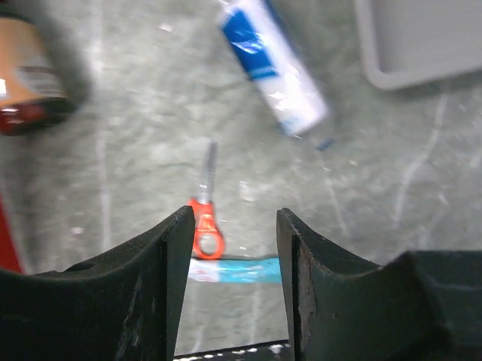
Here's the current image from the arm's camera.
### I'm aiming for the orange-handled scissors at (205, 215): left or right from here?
That's left.

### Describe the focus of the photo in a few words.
Rather soft and blurry.

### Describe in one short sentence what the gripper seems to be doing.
The open gripper seems to be hovering over objects on a grey surface, perhaps about to pick one up.

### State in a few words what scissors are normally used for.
Cutting paper or other thin materials.

